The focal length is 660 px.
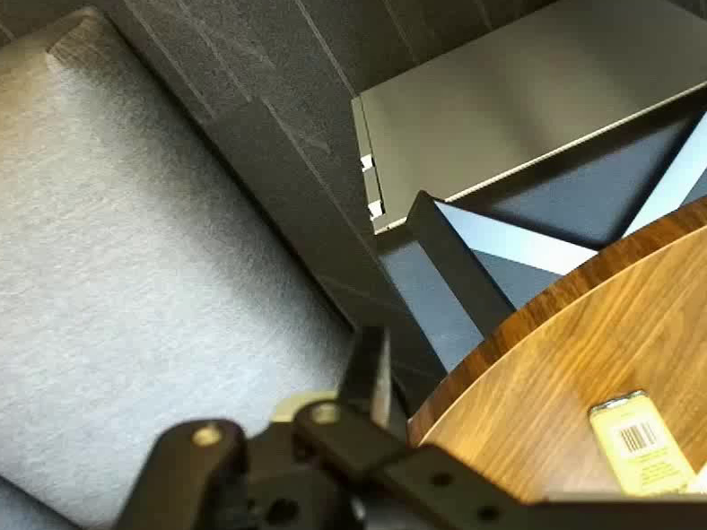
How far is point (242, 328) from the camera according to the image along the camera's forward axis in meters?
1.202

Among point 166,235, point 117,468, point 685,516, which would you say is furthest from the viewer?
point 117,468

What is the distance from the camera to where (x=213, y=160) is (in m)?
1.289

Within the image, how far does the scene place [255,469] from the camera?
11.3 cm

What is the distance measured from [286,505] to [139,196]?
3.295ft

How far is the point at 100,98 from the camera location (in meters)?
1.028

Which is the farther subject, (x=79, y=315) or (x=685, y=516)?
(x=79, y=315)

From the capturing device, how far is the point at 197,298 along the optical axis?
114.5cm

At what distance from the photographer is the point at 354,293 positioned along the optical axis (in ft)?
5.491

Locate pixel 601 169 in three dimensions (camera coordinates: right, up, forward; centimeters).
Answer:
(32.6, 12.6, 83.4)

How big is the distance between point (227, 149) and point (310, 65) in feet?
0.833

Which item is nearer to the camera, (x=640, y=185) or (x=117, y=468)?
(x=640, y=185)

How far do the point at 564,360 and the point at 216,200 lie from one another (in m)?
0.902

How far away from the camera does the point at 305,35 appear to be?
1.307 m

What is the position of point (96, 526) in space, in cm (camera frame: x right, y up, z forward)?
(-53.2, -55.1, 145.0)

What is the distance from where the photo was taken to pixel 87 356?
3.863ft

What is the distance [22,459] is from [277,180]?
28.76 inches

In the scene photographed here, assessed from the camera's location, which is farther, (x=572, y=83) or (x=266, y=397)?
(x=266, y=397)

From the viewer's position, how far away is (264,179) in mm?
1482

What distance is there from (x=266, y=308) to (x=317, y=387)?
0.693 ft

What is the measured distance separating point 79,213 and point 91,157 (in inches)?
3.55

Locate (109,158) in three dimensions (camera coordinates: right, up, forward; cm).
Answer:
(-35.4, 15.7, 102.9)

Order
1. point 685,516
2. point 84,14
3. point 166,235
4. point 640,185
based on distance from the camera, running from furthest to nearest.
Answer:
point 84,14 > point 166,235 > point 640,185 > point 685,516
